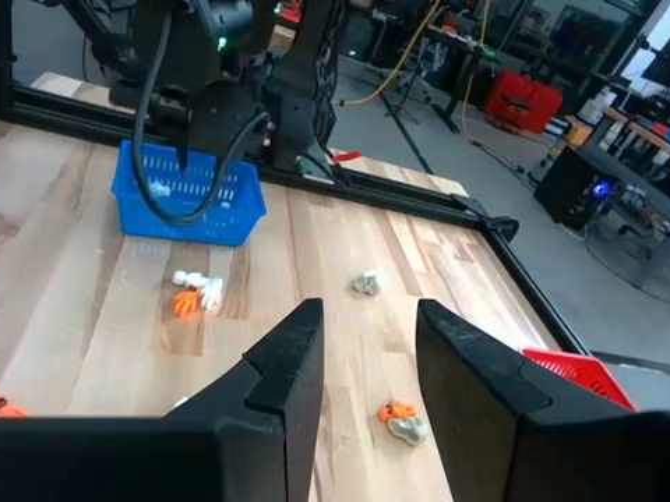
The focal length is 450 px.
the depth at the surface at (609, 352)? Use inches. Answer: 86.8 inches.
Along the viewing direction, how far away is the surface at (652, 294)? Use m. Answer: 2.957 metres.
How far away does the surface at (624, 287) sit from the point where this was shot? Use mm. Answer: 2891 millimetres.
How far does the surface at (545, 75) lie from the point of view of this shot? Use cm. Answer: 447.1 centimetres.
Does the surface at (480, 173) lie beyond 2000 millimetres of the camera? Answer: Yes.
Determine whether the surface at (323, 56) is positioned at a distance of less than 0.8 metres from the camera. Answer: Yes.
